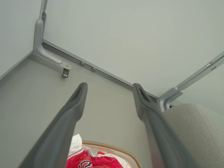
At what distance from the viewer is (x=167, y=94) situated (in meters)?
0.931

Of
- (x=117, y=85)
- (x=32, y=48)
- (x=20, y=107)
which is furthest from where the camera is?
(x=117, y=85)

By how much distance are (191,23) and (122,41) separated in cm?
37.6

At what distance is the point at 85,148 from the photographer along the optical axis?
37.6cm

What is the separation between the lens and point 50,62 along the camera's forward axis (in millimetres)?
692

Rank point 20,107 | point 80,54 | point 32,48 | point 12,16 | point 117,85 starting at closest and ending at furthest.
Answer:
point 12,16 < point 20,107 < point 32,48 < point 80,54 < point 117,85

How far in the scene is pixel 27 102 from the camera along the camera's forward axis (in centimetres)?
50.5

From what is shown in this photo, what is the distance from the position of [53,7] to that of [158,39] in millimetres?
615

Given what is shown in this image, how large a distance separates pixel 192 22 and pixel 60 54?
0.849m

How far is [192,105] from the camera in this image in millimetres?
622

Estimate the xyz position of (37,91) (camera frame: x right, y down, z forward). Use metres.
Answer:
(-0.387, 0.039, 0.565)

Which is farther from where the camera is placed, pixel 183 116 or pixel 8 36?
pixel 183 116

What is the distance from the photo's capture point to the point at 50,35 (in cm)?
70.1

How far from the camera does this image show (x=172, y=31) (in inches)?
25.16

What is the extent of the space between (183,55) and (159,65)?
15.3 cm

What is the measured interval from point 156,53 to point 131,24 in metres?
0.239

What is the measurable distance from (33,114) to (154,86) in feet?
2.688

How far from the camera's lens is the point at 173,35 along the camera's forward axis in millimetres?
655

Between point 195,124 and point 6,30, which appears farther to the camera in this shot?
point 195,124

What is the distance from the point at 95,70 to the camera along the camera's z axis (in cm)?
92.7

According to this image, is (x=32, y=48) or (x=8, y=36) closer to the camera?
(x=8, y=36)

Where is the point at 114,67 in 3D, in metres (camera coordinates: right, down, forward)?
(0.016, -0.121, 0.822)

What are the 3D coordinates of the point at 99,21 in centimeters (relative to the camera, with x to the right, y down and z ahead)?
(-7.0, -35.0, 63.1)
